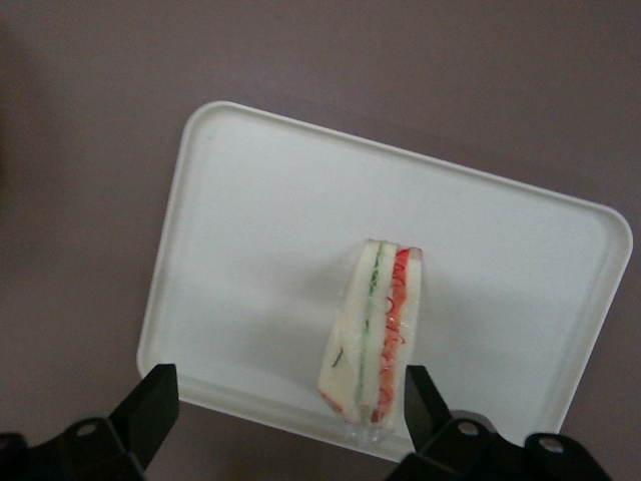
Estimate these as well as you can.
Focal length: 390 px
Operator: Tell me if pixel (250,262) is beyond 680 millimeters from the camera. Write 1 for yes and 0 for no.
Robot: 0
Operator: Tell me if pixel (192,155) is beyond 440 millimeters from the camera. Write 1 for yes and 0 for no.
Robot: 0
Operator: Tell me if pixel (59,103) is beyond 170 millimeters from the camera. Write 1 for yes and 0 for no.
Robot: 1
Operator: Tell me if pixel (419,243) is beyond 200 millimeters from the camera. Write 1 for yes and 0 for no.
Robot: 1
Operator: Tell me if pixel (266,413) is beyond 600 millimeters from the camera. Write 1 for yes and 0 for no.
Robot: 0
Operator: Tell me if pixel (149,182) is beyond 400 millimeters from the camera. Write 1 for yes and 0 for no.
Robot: 0
